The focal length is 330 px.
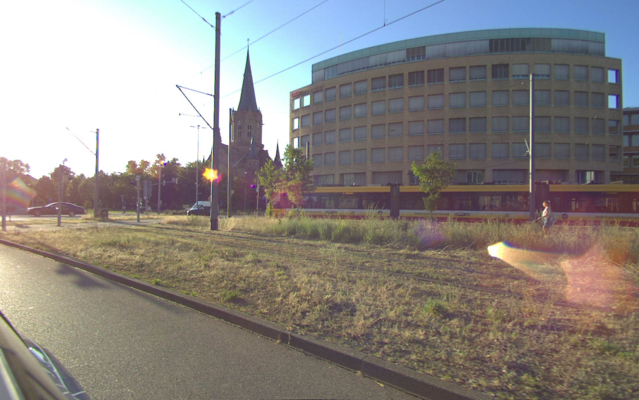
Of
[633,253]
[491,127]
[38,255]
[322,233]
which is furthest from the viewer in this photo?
[491,127]

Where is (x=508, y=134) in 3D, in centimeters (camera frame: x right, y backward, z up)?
(2636, -4511, 854)

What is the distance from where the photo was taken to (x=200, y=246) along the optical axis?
1076 cm

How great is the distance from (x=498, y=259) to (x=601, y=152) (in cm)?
5165

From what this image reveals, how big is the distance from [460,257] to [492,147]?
42987 millimetres

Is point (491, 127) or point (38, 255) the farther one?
point (491, 127)

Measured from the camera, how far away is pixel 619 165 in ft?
151

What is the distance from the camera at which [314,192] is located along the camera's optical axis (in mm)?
18675

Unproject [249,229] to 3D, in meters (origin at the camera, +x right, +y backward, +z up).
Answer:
(-3.30, -16.85, -1.53)

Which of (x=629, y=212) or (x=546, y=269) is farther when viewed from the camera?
(x=629, y=212)

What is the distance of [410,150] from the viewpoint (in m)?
48.3

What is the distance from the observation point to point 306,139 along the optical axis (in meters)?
58.2

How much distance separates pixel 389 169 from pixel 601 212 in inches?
1076

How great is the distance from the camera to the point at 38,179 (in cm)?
7218

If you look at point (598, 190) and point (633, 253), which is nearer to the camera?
point (633, 253)

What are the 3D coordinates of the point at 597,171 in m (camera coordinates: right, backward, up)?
(39.29, -46.14, 3.64)

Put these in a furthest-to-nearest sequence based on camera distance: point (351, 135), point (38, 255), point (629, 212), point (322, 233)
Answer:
point (351, 135)
point (629, 212)
point (322, 233)
point (38, 255)

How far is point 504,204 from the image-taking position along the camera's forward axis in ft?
86.1

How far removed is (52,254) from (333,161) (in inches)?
1862

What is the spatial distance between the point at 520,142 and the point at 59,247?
1993 inches

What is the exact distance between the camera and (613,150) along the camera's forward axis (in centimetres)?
5067

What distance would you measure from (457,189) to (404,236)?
745 inches

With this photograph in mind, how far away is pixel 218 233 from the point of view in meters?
15.8
